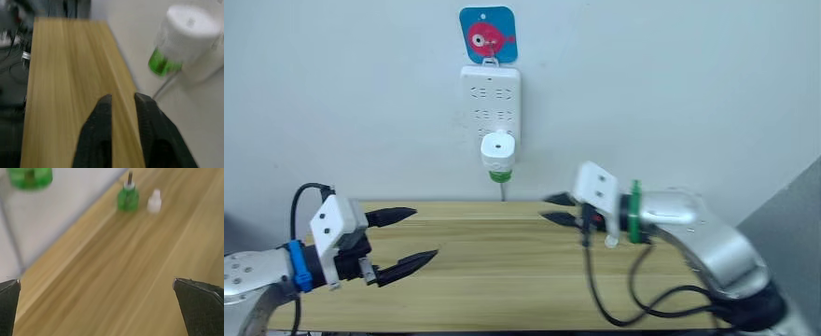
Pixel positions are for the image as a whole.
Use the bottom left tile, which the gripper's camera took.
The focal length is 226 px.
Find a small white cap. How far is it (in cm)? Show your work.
Position in the image: (154, 199)
Endpoints: (154, 190), (154, 213)
Size in the image = 213 - 190 = 23 px
Actual size ≈ 4.4 cm
Depth = focal length * actual size / size in the image = 226 * 4.4 / 23 = 43.2 cm
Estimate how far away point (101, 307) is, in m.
0.344
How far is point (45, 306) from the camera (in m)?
0.353
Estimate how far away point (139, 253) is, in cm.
39.4
